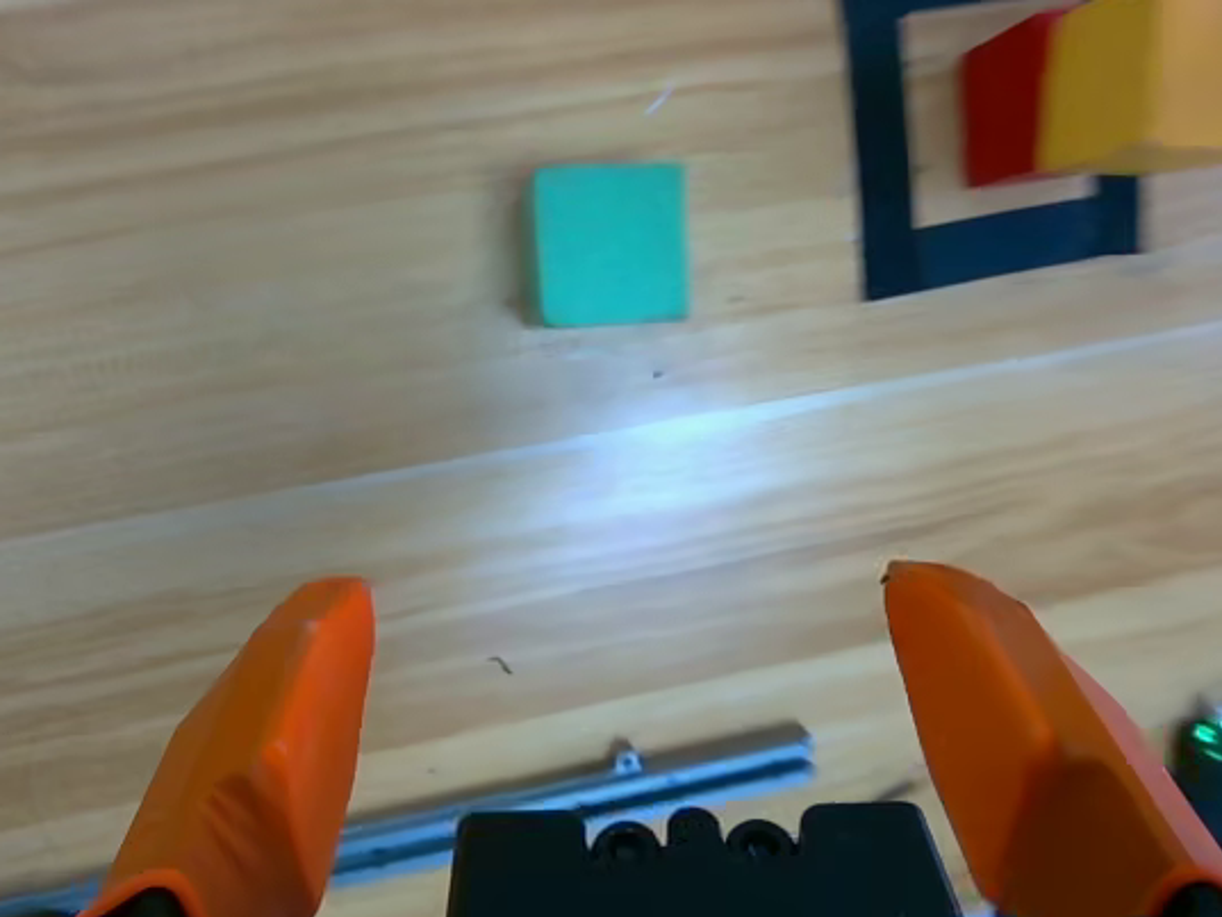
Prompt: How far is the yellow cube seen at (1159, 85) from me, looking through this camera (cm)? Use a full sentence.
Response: Relative to the camera, the yellow cube seen at (1159, 85) sits at a depth of 20.7 cm.

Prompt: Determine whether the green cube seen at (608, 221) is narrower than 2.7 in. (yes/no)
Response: yes

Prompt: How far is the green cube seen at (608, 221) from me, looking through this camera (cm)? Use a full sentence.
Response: The depth of the green cube seen at (608, 221) is 23.3 cm.

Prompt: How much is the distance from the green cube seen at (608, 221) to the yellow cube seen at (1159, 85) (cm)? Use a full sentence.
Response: The green cube seen at (608, 221) and the yellow cube seen at (1159, 85) sit about 13.2 cm from each other.

